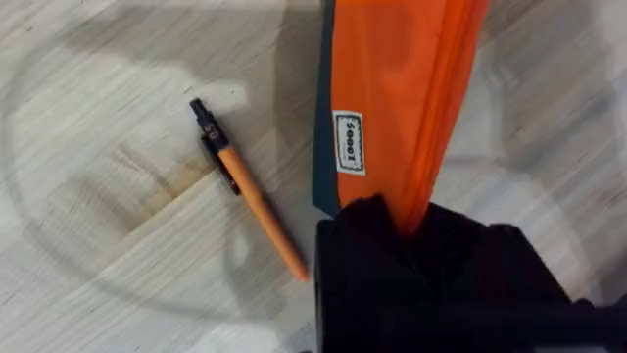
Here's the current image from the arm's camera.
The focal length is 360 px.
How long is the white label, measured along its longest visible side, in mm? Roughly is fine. 33 mm
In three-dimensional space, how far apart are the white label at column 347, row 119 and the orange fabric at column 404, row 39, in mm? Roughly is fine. 48 mm
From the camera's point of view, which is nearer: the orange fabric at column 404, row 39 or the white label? the orange fabric
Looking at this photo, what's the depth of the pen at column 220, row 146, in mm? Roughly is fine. 219 mm
